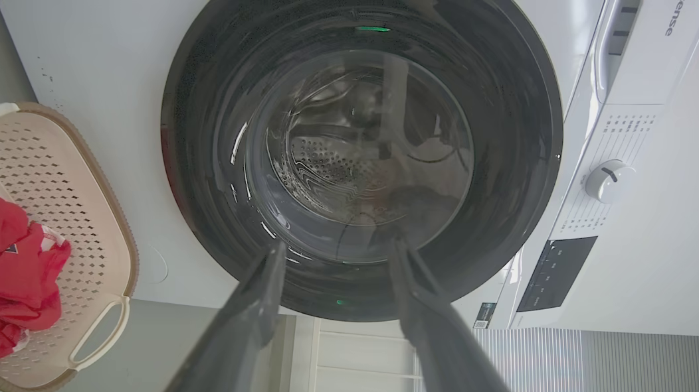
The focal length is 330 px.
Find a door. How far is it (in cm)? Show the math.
Position in the image: (517, 165)
Opposite edges: (165, 161), (559, 161)
Span in the image = 559 - 165 = 394 px
True span ≈ 49.0 cm
Depth = focal length · true span / span in the image = 330 · 49.0 / 394 = 41.0 cm
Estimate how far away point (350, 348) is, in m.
1.982
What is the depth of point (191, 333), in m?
0.927
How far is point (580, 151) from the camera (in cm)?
40.9
